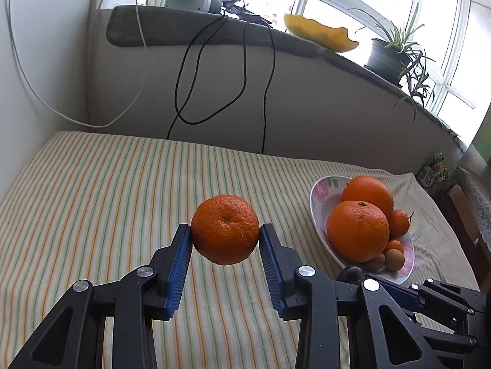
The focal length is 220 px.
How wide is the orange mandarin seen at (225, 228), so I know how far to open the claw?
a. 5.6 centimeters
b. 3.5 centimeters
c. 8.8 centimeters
b

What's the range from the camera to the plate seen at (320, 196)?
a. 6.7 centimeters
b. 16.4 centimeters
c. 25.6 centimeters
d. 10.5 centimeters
c

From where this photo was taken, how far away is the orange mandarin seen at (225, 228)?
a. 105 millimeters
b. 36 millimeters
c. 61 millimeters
a

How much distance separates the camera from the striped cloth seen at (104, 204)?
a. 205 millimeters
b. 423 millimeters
a

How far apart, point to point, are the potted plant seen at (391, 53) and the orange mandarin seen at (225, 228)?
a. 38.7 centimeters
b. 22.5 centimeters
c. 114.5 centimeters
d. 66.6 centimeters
d

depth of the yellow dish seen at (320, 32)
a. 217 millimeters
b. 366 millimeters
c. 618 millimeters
b

